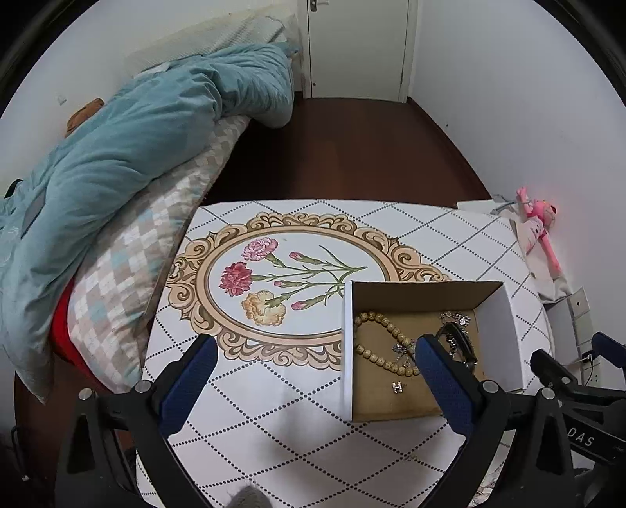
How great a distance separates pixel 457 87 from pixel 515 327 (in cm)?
147.0

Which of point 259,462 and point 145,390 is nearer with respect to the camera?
point 145,390

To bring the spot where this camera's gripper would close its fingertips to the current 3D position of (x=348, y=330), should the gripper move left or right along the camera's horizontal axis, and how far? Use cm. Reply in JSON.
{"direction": "right", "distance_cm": 2.6}

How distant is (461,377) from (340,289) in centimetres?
21.1

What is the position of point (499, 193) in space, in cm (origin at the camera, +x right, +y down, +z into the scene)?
(83.9, -32.5, 82.0)

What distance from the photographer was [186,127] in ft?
1.17

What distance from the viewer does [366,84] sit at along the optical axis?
1.58 m

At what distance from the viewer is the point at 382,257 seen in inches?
11.86

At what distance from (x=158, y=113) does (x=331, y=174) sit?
87.0cm

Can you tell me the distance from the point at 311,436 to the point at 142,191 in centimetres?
47.7

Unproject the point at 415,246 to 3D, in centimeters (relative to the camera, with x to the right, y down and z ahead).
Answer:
(13.9, -2.5, 31.0)

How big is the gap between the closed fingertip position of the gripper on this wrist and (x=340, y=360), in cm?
12.5

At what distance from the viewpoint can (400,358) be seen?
0.755 ft

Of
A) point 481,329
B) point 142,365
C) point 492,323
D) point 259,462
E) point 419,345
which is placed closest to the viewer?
point 419,345

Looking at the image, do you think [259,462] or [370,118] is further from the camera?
[370,118]

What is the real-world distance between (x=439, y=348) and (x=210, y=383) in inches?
9.10

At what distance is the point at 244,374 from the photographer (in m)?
0.23

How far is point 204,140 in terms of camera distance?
0.44 meters

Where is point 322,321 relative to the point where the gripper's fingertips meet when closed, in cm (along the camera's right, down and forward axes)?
(0.9, 2.7, 12.9)

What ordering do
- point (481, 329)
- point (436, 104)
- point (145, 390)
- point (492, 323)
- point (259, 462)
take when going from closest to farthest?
point (145, 390), point (259, 462), point (492, 323), point (481, 329), point (436, 104)

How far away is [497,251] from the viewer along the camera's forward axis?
301 mm

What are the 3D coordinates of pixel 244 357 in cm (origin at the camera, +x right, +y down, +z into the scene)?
(-7.5, 10.0, 23.8)

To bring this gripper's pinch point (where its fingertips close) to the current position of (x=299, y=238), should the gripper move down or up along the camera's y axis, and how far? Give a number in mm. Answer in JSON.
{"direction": "up", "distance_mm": 71}

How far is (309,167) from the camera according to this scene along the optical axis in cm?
111.2

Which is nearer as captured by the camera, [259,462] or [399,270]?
[259,462]

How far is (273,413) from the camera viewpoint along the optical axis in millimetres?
205

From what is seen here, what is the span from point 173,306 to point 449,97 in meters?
1.68
